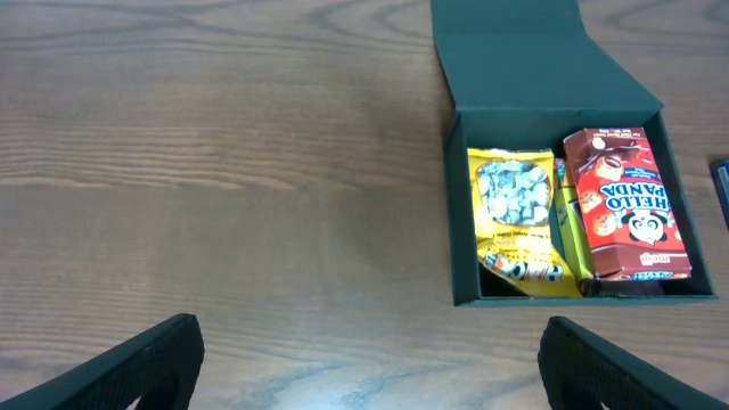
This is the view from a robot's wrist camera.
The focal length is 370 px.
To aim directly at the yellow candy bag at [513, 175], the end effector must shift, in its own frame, down.
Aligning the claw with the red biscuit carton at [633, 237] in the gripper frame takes 227 mm right and 90 mm down.
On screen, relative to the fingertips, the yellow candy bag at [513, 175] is higher.
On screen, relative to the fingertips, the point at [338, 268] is higher.
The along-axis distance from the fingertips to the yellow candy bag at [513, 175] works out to 286 mm.
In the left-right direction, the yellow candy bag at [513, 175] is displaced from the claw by 150 mm right.
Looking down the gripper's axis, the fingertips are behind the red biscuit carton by 199 mm.
